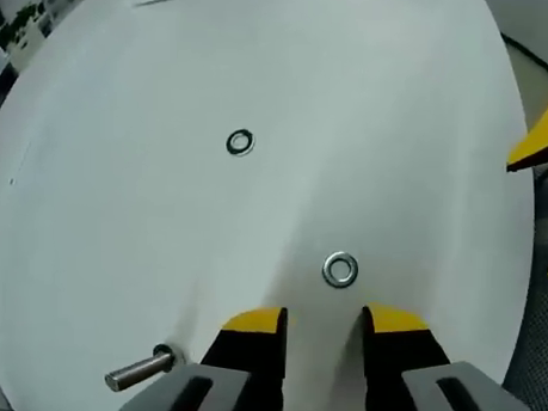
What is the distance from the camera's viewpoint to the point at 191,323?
0.135 meters

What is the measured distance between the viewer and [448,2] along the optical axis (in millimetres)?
195

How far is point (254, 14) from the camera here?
210mm

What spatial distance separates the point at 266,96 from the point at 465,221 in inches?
6.40

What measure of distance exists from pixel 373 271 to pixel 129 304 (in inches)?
6.28

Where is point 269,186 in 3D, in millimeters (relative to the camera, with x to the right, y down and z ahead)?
(-3, -11, 151)

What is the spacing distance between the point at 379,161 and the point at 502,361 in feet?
0.564

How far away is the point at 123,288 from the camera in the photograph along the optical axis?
14.7 centimetres

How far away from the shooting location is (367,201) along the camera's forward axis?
140mm

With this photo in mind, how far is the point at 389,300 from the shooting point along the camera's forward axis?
12.3 cm

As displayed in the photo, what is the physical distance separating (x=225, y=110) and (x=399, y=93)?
13.1 cm

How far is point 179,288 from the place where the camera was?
0.467 ft

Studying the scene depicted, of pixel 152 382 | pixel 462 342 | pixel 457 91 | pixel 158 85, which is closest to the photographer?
pixel 462 342

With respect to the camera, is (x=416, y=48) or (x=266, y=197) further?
(x=416, y=48)

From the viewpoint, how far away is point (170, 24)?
9.11 inches

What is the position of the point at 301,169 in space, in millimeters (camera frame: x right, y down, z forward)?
(17, -22, 152)

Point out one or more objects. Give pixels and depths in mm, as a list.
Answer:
- white round table [162, 240]: 152 mm
- short metal stud [141, 368]: 99 mm
